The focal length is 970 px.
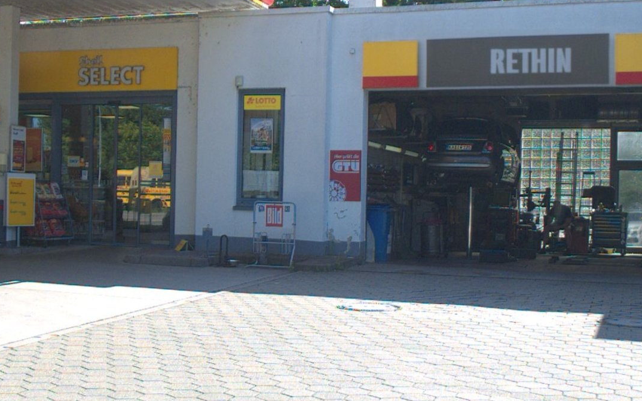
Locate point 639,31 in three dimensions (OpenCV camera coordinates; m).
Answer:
(5.31, -2.69, 16.47)

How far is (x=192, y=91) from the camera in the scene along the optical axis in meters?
19.0

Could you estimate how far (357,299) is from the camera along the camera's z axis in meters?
11.1

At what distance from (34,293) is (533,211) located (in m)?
15.6

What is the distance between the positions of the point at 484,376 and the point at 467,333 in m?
1.81

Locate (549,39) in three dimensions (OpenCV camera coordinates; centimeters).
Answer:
(392, -264, 1687)

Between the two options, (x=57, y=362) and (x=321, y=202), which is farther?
(x=321, y=202)

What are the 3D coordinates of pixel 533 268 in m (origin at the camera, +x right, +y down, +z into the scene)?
(3.40, 1.03, 15.66)

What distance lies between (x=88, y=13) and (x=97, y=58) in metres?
0.93

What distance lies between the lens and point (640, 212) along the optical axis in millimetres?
25040

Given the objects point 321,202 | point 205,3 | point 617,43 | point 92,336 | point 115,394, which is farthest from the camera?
point 205,3

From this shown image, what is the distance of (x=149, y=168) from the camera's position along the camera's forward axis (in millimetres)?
23437

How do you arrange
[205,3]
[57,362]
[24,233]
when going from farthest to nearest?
[24,233]
[205,3]
[57,362]

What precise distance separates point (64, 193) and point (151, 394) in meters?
14.5

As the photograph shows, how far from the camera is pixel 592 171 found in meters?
25.3

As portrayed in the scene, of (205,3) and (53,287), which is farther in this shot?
(205,3)

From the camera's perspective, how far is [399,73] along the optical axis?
695 inches

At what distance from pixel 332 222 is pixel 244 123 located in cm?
247

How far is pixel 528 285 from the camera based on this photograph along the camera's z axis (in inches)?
524

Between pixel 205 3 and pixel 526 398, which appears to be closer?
pixel 526 398

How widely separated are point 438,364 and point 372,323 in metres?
1.96

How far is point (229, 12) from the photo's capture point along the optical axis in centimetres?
1839

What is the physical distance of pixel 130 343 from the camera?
808cm
